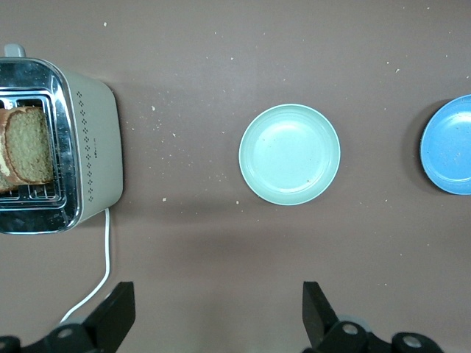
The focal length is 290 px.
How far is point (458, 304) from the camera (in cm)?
63.3
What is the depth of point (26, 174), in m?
0.374
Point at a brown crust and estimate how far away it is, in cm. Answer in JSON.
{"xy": [7, 114], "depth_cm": 35.1}
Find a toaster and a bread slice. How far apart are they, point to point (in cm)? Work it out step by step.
Toaster: pixel (77, 103), depth ≈ 40.9 cm
Bread slice: pixel (25, 150), depth ≈ 37.1 cm
Gap in the image plane ≈ 8.6 cm
Depth gap = 40.9 − 37.1 = 3.8 cm
Distance = √(gap in the image plane² + depth gap²) = √(8.6² + 3.8²) = 9.4 cm
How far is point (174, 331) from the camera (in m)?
0.642
